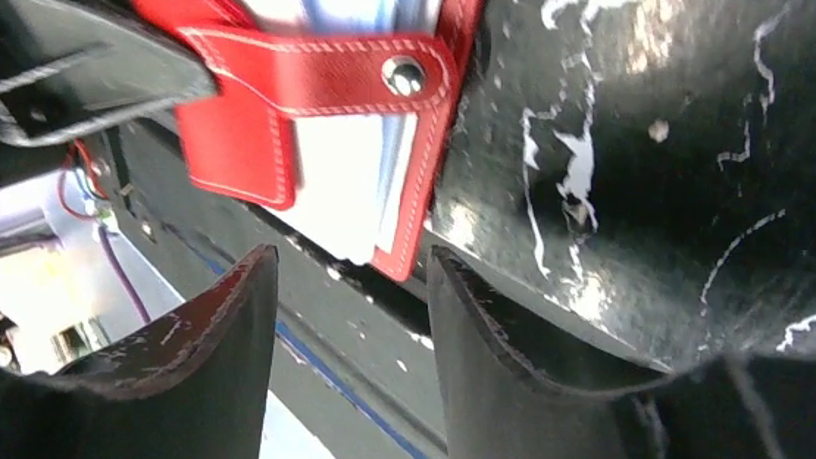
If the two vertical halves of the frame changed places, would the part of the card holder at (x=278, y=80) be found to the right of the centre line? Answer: Yes.
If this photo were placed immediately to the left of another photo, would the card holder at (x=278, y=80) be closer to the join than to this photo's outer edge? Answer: No.
